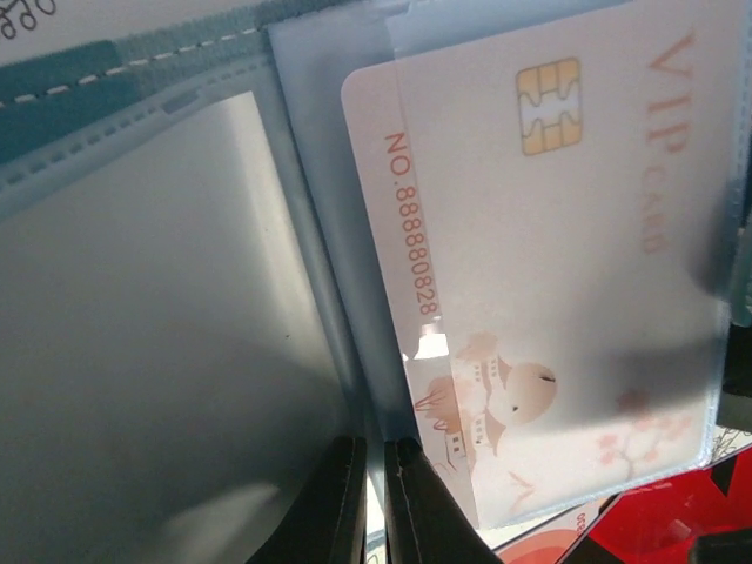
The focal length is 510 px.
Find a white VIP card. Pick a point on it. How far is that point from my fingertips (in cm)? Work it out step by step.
Where the fingertips would meet: at (377, 464), depth ~ 9.5 cm
White VIP card: at (543, 135), depth ~ 6.9 cm
Forward = object depth - fingertip depth = 6.9 - 9.5 = -2.6 cm
Right of the fingertips ~ 2.2 cm
Down from the fingertips ~ -5.4 cm
Distance = sqrt(forward**2 + right**2 + down**2) = sqrt((-2.6)**2 + 2.2**2 + (-5.4)**2) = 6.4 cm
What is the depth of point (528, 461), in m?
0.092
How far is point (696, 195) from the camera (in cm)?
7.7
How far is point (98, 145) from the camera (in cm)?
6.3
